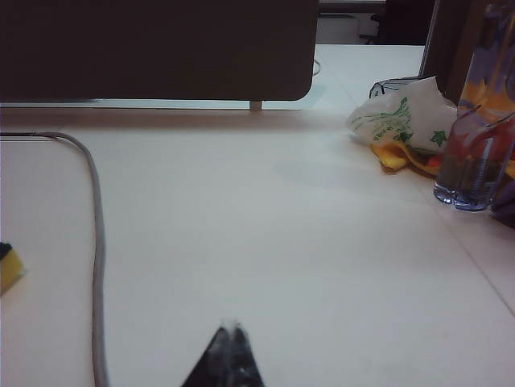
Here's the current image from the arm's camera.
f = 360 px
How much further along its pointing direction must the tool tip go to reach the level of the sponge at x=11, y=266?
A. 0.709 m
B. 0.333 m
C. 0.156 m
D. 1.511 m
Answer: C. 0.156 m
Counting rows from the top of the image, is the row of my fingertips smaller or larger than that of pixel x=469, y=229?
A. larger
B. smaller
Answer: A. larger
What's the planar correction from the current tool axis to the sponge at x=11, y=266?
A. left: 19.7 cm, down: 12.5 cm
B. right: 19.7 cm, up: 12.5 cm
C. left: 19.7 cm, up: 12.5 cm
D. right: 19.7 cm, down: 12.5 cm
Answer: A. left: 19.7 cm, down: 12.5 cm
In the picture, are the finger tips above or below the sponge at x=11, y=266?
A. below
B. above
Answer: A. below
